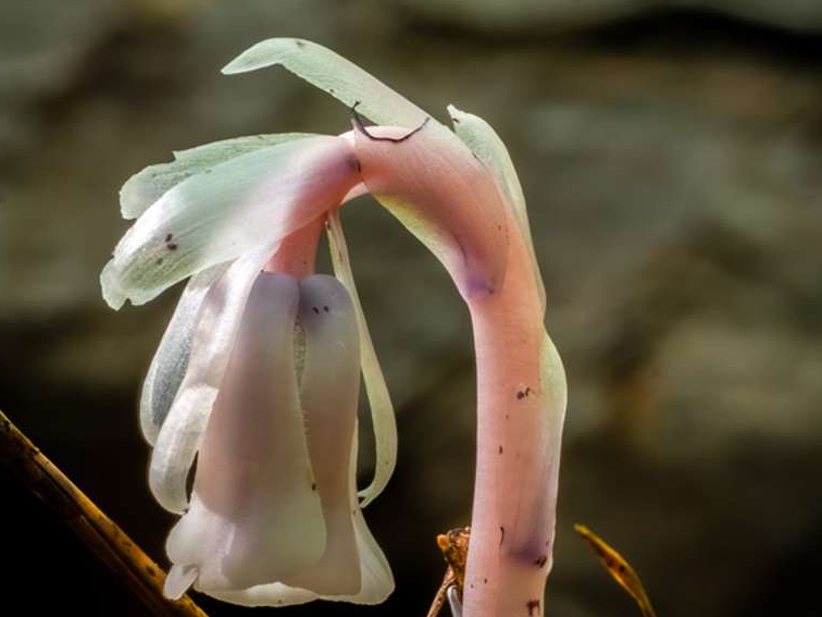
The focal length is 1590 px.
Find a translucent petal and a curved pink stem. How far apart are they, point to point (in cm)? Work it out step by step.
Translucent petal: at (254, 461), depth ≈ 8.2 cm
Curved pink stem: at (499, 414), depth ≈ 8.8 cm
Gap across the image ≈ 1.4 cm
Depth gap = 8.8 − 8.2 = 0.6 cm
Straight-line distance = √(gap across the image² + depth gap²) = √(1.4² + 0.6²) = 1.5 cm
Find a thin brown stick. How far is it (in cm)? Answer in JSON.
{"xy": [150, 582], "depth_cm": 8.7}
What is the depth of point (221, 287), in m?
0.08
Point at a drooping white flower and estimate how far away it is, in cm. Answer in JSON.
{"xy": [266, 403], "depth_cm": 8.1}
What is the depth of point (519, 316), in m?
0.09
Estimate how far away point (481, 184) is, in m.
0.09
